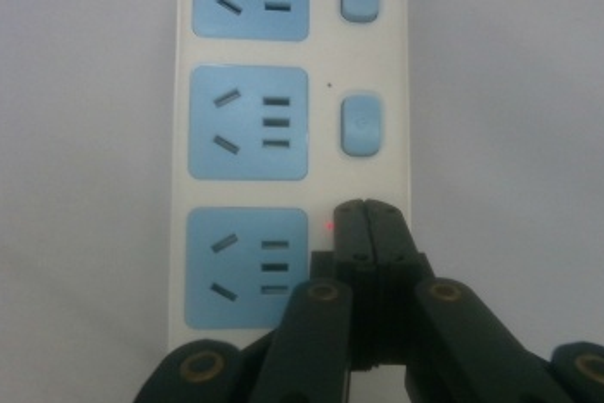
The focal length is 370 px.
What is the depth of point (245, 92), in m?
0.109
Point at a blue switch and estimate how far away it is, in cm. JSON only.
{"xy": [362, 133], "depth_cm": 11.1}
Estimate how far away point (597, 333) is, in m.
0.147
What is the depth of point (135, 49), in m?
0.136
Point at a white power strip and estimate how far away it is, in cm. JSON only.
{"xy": [291, 123], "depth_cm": 11.0}
